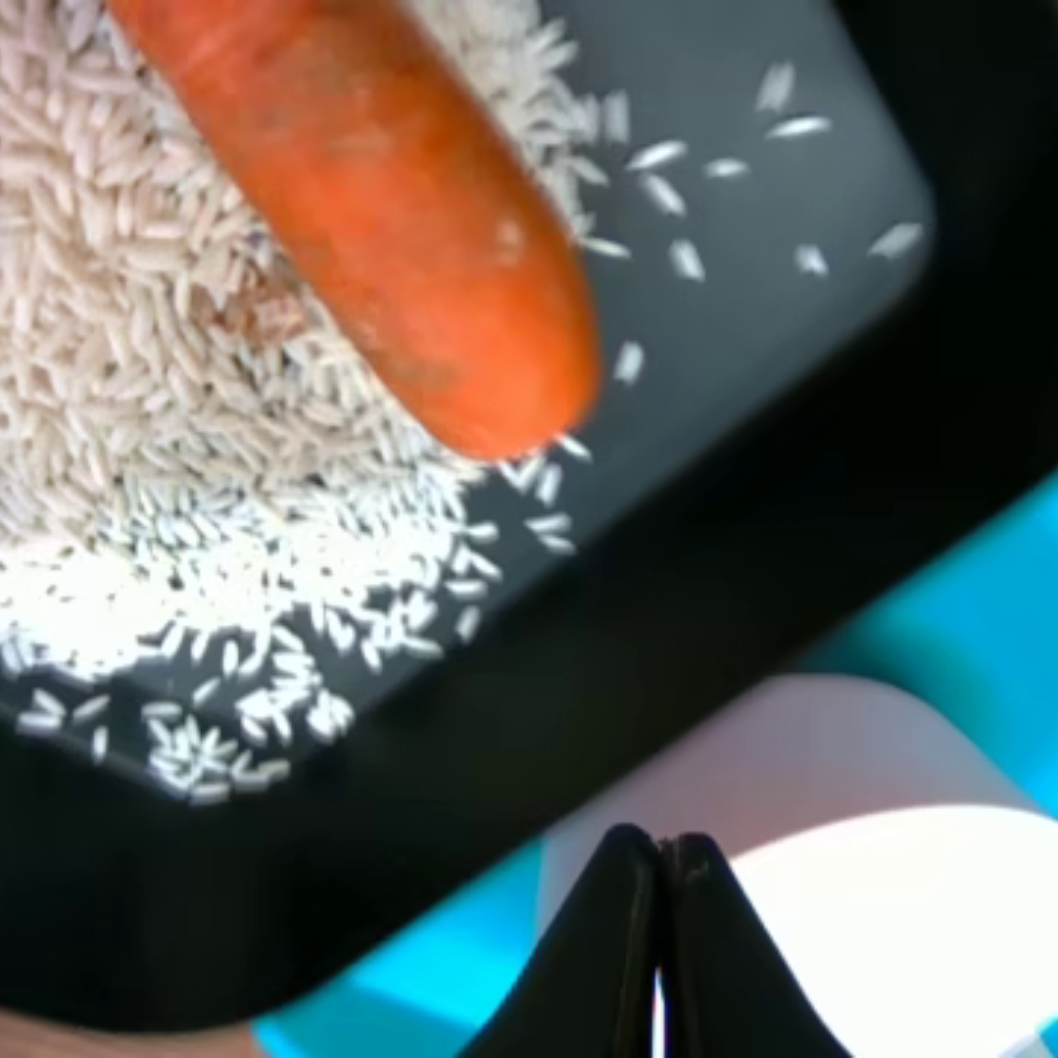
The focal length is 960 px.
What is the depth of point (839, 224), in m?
0.143
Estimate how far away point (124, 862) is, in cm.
16.7
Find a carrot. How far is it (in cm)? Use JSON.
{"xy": [327, 101], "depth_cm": 9.4}
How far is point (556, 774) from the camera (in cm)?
15.0
